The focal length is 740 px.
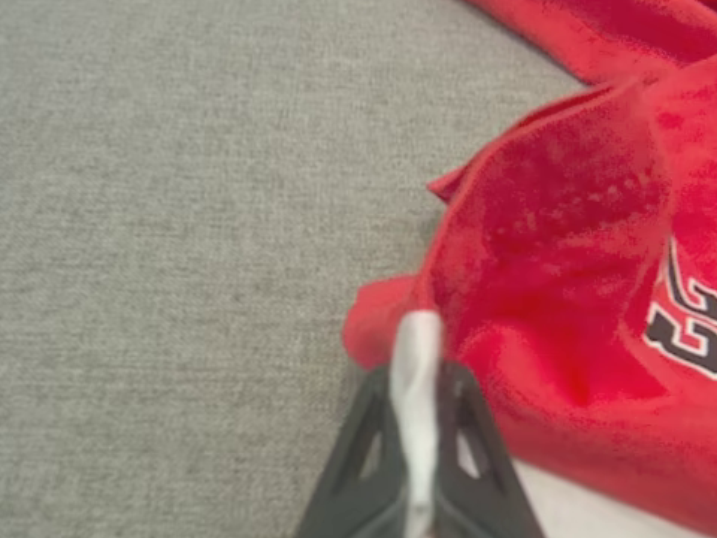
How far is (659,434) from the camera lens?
10.2 centimetres

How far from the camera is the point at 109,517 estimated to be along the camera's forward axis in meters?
0.111

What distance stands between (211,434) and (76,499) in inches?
0.90

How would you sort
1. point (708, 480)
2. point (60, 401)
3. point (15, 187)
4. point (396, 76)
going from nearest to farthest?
point (708, 480), point (60, 401), point (15, 187), point (396, 76)

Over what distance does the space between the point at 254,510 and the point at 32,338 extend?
5.4 cm

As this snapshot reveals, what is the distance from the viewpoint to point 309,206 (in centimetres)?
16.4

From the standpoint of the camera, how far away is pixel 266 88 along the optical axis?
19.9cm

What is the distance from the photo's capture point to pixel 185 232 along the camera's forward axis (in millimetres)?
156

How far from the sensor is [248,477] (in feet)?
0.382

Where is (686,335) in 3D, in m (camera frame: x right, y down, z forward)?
(0.058, 0.012, 0.127)

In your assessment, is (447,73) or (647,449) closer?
(647,449)

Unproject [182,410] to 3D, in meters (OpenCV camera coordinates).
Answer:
(-0.030, 0.024, 0.125)

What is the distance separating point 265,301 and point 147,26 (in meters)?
0.116

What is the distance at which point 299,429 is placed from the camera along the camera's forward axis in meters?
0.123

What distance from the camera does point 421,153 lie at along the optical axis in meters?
0.182

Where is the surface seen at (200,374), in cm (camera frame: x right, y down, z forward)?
(-2.8, 1.9, 13.0)

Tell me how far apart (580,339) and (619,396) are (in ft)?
0.036

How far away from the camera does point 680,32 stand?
0.195 meters

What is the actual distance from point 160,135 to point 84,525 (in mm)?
100

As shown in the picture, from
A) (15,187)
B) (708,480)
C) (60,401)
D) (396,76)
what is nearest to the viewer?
(708,480)

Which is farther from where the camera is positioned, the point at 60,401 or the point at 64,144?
the point at 64,144

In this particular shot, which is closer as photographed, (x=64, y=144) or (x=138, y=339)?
(x=138, y=339)
